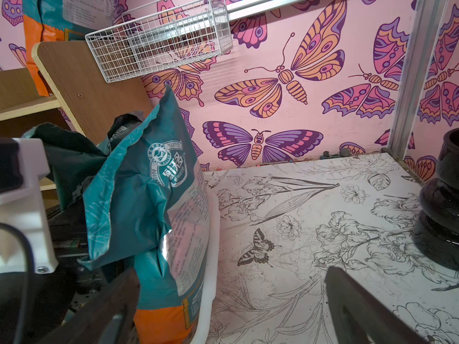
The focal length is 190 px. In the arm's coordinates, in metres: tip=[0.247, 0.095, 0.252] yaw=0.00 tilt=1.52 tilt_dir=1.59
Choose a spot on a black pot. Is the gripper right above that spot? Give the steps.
Black pot: at (449, 227)
Where the gripper would land: below the picture
Offset right in the picture ≈ 0.268 m
Offset up in the picture ≈ 0.141 m
Picture right, in the arm's axes = (cos(yaw), sin(yaw)) = (cos(0.00), sin(0.00)) = (1.000, 0.000)
Picture up, in the arm's axes = (-sin(yaw), cos(yaw)) = (0.000, 1.000)
Move = offset right × picture right + offset up × picture up = 0.268 × (1.000, 0.000) + 0.141 × (0.000, 1.000) = (0.268, 0.141) m
New position = tip + move = (0.247, 0.095) + (0.268, 0.141) = (0.515, 0.236) m
Length of the move = √(0.268² + 0.141²) = 0.303 m
Lined up (within 0.02 m)? 0.303 ≥ 0.02, so no
